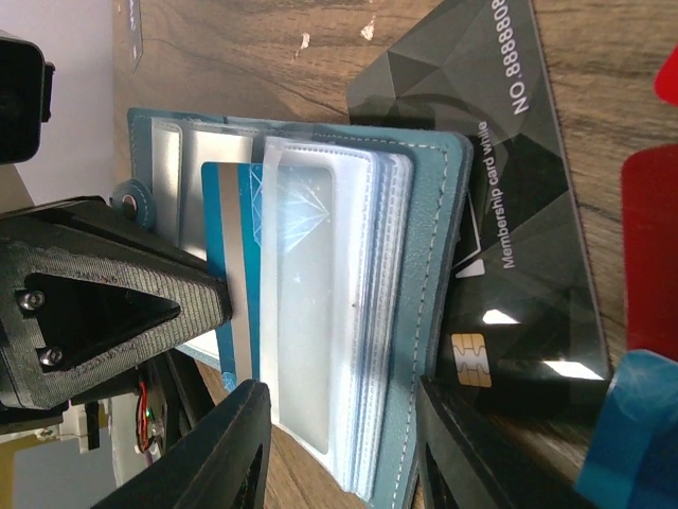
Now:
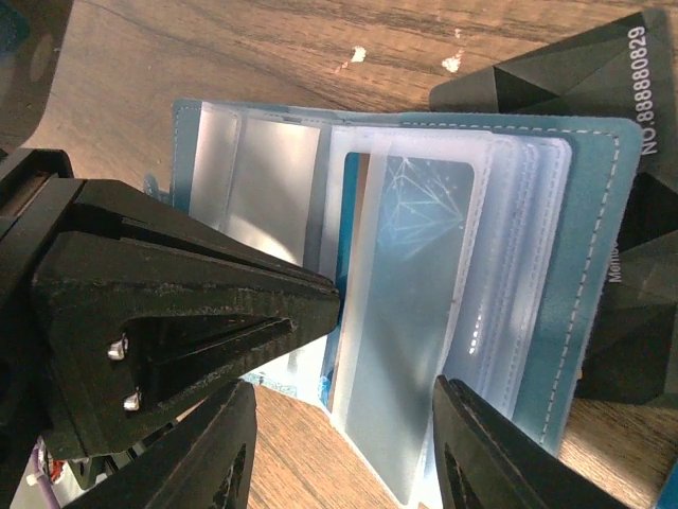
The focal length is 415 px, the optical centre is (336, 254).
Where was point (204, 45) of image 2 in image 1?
[216, 57]
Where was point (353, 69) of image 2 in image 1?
[302, 56]
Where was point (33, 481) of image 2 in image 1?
[139, 450]
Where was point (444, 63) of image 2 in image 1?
[362, 32]
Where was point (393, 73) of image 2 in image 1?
[328, 53]
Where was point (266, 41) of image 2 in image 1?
[250, 44]
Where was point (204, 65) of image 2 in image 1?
[217, 76]
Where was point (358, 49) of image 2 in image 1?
[304, 35]
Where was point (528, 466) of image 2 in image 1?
on the gripper
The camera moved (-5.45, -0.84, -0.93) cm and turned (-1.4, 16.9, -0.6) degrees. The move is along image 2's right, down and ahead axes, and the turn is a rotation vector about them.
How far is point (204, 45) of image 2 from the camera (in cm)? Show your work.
Match in image 1: (216, 57)
Lens distortion: small
Without the rotation = (216, 57) rotated by (1.4, -16.9, 0.6) degrees = (66, 12)
Parallax in x = 66 - 204 = -138 px
Pixels from centre = 66 - 336 = -270 px
Depth = (focal length * move right - pixels from centre * move ahead) / parallax = (415 * (-5.45) - (-270) * (-0.93)) / (-138) = (-2261.75 - 251.1) / (-138) = -2512.85 / (-138) = 18.2 cm
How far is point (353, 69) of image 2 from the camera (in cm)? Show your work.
Match in image 1: (302, 56)
Lens distortion: small
Without the rotation = (302, 56) rotated by (1.4, -16.9, 0.6) degrees = (173, 28)
Parallax in x = 173 - 353 = -180 px
Pixels from centre = 173 - 336 = -163 px
Depth = (focal length * move right - pixels from centre * move ahead) / parallax = (415 * (-5.45) - (-163) * (-0.93)) / (-180) = (-2261.75 - 151.59) / (-180) = -2413.34 / (-180) = 13.4 cm
